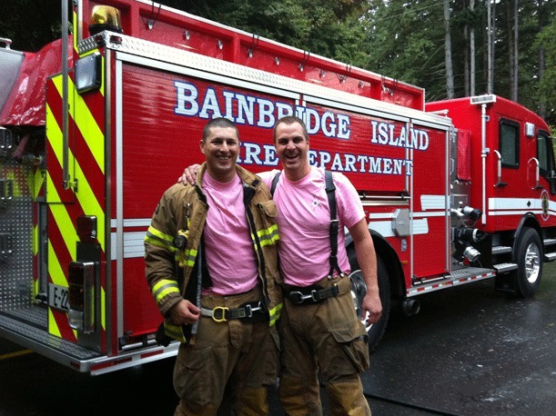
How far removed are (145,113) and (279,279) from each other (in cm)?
131

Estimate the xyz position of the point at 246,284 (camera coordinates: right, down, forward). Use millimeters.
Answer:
(-151, 365, 2687)

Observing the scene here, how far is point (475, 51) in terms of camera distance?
28.6m

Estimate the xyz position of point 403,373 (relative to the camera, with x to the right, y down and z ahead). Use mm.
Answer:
(1058, 1399, 4769)

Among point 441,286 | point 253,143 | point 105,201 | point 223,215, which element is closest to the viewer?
point 223,215

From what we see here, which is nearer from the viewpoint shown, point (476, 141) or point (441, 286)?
point (441, 286)

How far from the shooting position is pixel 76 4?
3.43m

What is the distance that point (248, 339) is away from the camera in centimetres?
268

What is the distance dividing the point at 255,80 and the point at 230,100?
29 centimetres

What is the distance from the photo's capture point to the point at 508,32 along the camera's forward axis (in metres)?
28.2

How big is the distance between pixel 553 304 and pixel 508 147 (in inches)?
86.6

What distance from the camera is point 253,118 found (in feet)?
13.3

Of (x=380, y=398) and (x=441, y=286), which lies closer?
(x=380, y=398)

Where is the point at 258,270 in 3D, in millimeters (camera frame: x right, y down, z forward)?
(-92, 299, 2714)

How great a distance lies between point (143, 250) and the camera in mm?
3340

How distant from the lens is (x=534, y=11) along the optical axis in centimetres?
2876

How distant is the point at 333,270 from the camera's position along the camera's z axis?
291 centimetres

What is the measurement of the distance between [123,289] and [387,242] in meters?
2.64

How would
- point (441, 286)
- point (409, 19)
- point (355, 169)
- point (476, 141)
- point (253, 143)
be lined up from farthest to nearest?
point (409, 19) > point (476, 141) > point (441, 286) > point (355, 169) > point (253, 143)

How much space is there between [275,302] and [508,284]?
19.5 ft

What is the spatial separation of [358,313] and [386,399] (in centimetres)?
98

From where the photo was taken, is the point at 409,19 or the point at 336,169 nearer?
the point at 336,169

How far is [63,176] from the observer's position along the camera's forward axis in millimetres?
3408
